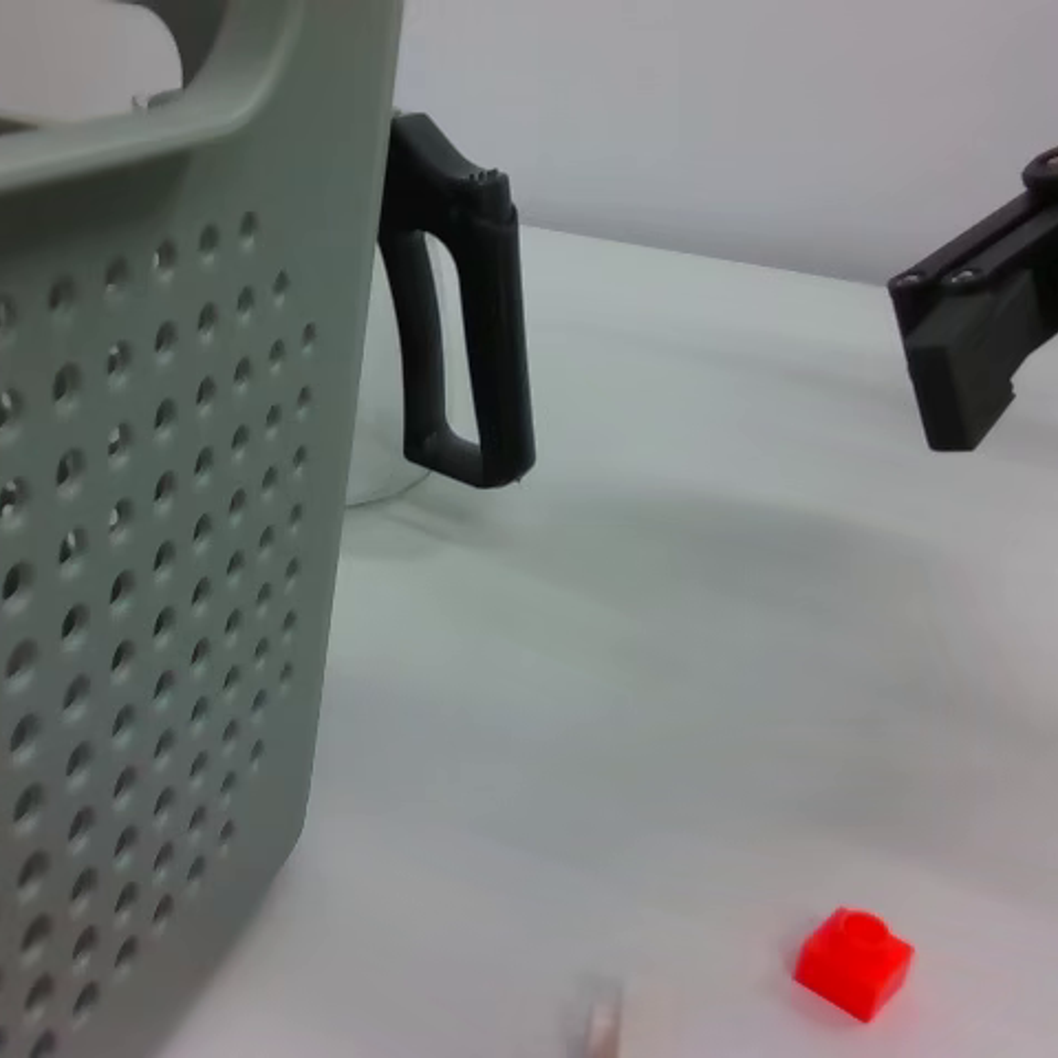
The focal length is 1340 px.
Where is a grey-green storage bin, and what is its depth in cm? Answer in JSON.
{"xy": [5, 397], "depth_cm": 14.2}
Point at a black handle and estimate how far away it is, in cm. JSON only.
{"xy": [439, 197], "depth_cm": 37.3}
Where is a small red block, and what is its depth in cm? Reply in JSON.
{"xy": [851, 964], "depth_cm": 25.4}
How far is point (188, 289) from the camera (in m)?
0.168
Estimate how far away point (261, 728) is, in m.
0.228
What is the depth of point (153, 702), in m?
0.193
